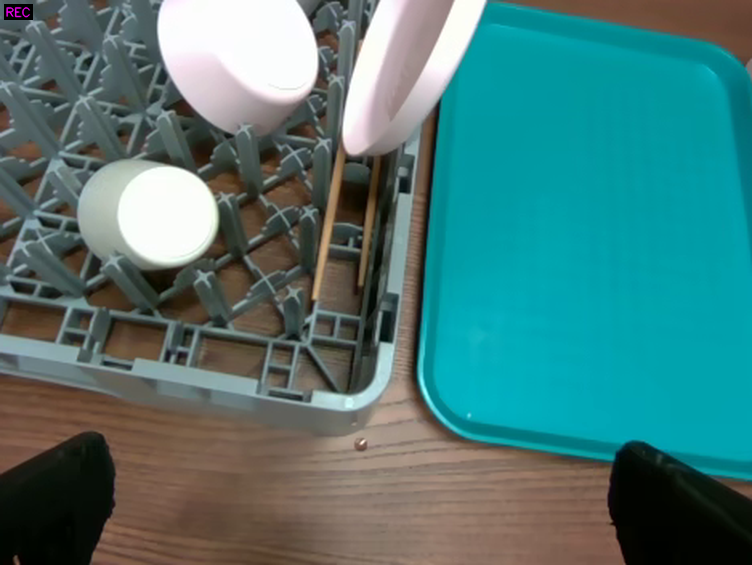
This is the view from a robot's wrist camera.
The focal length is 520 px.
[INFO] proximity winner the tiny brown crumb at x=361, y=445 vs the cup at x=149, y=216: The cup.
